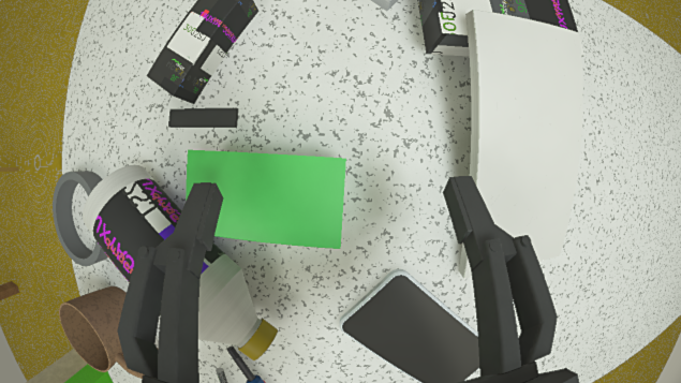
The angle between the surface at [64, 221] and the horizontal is 90°.
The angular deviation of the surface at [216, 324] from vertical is 52°.
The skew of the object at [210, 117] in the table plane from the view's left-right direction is 3°.
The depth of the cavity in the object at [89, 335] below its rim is 0.059m.
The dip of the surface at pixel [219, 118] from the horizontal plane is 0°.
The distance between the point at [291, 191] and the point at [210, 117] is 0.097m.
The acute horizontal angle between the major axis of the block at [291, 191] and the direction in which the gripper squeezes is 5°.
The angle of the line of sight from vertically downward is 6°.
